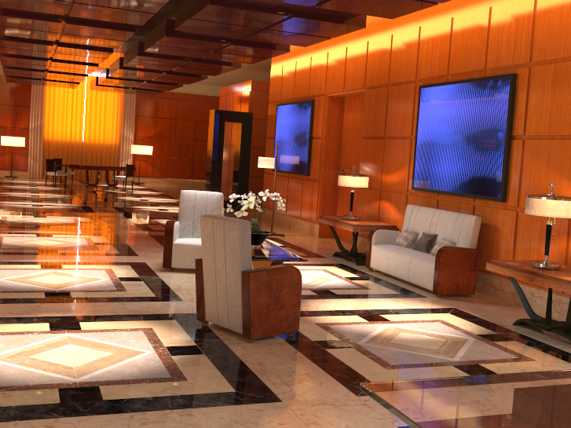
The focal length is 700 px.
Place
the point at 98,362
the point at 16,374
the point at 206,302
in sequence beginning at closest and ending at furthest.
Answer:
the point at 16,374 → the point at 98,362 → the point at 206,302

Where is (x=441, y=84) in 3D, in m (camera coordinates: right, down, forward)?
(2.05, -1.71, 9.10)

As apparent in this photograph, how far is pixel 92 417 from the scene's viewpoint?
3.82 m

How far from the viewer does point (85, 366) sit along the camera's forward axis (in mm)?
4679

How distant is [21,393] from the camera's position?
4122 millimetres

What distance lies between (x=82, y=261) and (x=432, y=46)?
5.41 metres

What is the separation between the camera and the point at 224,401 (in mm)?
4182

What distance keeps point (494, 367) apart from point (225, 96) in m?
17.5

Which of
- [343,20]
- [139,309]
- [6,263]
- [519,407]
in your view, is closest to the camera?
[519,407]

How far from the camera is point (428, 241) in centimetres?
862

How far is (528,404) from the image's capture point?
2.23m

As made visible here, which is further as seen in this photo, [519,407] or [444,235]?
[444,235]

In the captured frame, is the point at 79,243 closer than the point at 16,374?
No

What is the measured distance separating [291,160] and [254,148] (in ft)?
18.0

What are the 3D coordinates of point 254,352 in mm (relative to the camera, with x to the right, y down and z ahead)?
(-235, 1036, 5253)

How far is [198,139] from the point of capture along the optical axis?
93.9ft

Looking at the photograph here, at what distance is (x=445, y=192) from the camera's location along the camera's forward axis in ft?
29.3

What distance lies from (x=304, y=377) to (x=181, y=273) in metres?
3.88

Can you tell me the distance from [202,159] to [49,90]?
6.45 metres

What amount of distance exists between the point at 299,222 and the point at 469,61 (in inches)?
236

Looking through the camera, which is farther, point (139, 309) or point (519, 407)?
point (139, 309)

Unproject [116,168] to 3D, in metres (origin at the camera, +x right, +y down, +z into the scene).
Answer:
(-5.54, -1.50, 22.92)

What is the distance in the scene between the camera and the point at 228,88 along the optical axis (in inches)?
841
